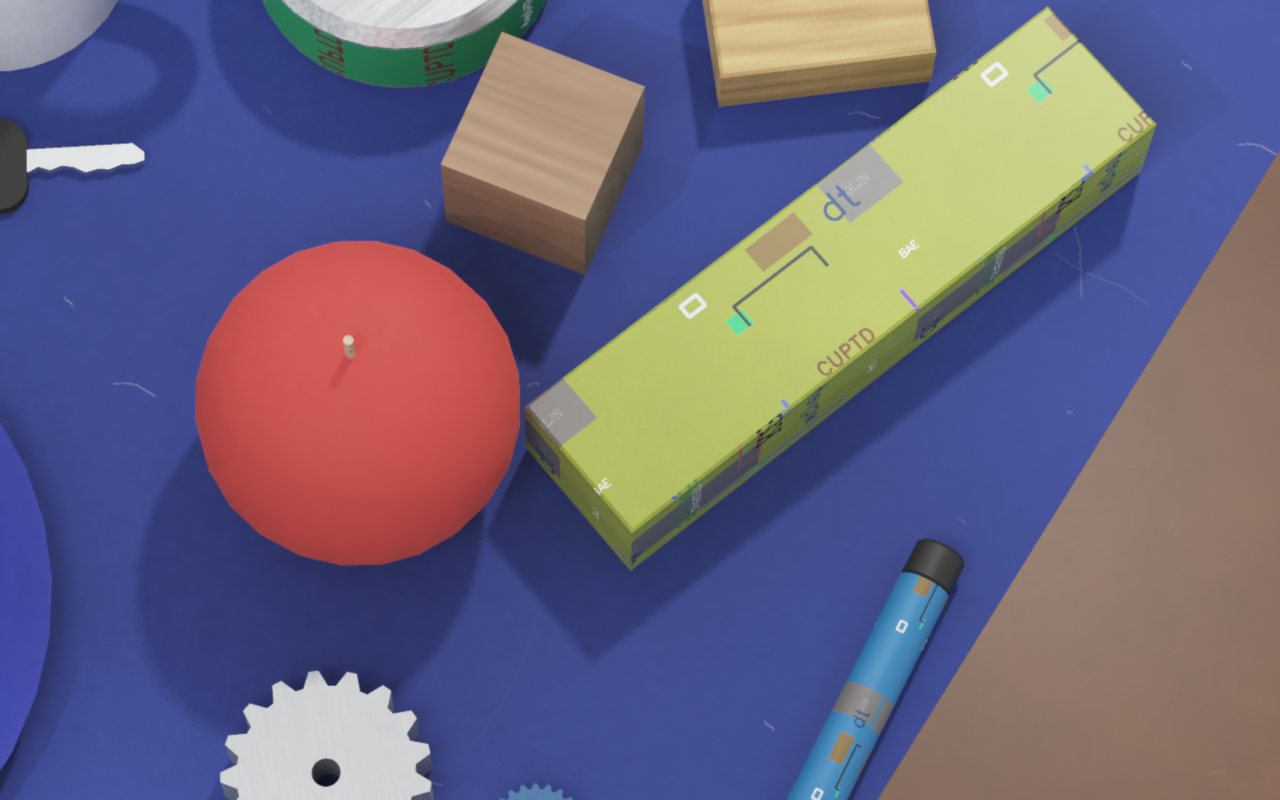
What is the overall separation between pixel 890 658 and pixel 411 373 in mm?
148

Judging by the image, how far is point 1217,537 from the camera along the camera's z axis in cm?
184.8

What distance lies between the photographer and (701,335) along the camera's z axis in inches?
42.65

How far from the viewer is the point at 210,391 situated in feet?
3.454

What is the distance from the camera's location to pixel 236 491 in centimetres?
105.4

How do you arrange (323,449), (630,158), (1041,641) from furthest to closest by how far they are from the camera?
(1041,641), (630,158), (323,449)

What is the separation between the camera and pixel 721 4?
1129mm

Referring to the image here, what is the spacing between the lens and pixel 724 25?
1127 mm

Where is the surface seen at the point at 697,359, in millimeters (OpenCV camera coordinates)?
(15, -11, 1081)

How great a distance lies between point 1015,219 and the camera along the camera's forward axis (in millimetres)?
1095

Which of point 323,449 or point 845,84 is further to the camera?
point 845,84

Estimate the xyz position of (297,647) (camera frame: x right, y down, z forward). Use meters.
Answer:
(-0.090, 0.065, 1.092)

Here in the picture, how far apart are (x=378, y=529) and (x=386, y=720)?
5.4 centimetres

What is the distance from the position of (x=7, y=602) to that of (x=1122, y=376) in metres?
0.302

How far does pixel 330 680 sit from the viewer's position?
42.88 inches

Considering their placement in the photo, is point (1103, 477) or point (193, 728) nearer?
point (193, 728)

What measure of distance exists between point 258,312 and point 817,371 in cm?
14.6
